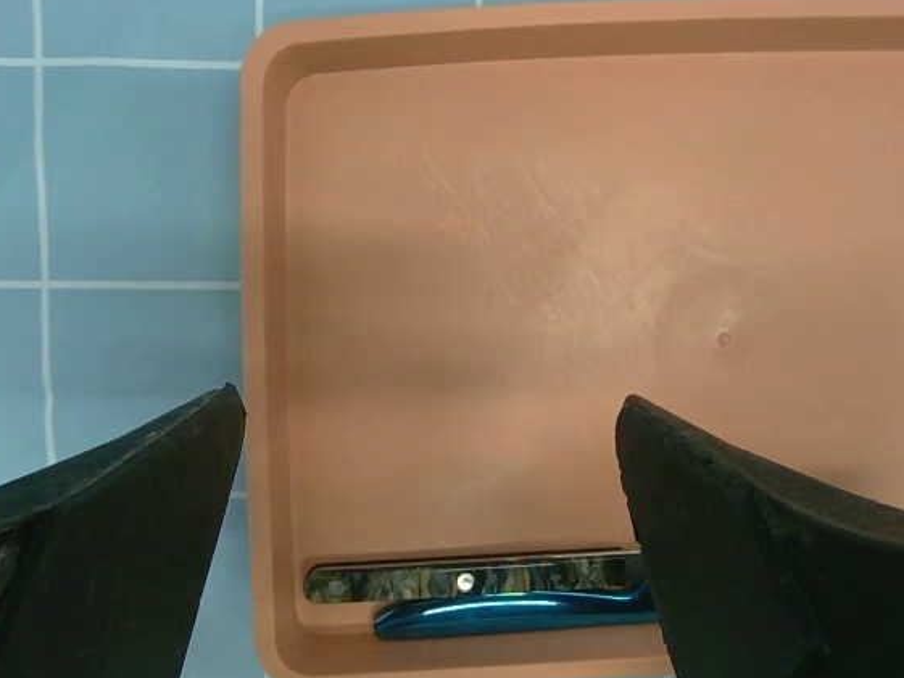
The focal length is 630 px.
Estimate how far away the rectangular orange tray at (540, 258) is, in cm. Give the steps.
True size ≈ 22.9 cm
Opposite edges: (598, 4), (612, 677)
Apparent size = sqrt((612 - 598)^2 + (677 - 4)^2) = 673 px
Distance from the camera = focal length * true size / apparent size = 630 * 22.9 / 673 = 21.4 cm
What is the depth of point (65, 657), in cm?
8.0
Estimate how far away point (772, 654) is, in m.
0.080
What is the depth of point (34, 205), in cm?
23.4
